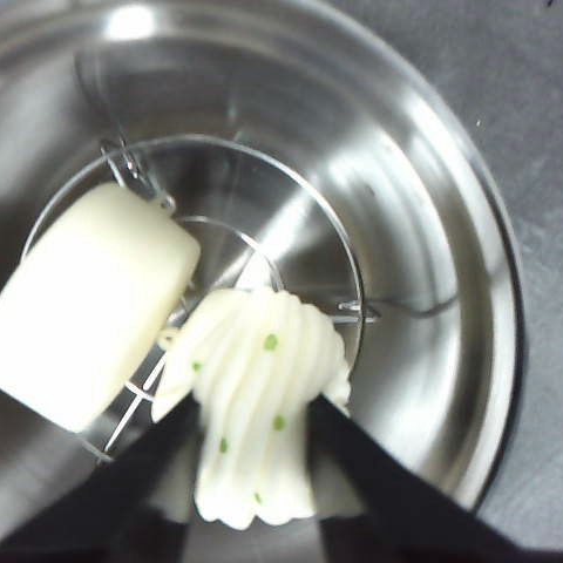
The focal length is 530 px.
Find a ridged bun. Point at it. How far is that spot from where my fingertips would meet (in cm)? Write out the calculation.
Where the fingertips would meet: at (255, 407), depth ~ 12.3 cm
Ridged bun: at (259, 400), depth ~ 10.9 cm
Forward = object depth - fingertip depth = 10.9 - 12.3 = -1.4 cm
Right of the fingertips ~ 0.1 cm
Down from the fingertips ~ -0.5 cm
Distance = sqrt(forward**2 + right**2 + down**2) = sqrt((-1.4)**2 + 0.1**2 + (-0.5)**2) = 1.5 cm
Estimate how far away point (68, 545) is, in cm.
6.7
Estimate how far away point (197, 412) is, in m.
0.111
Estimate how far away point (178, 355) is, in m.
0.119
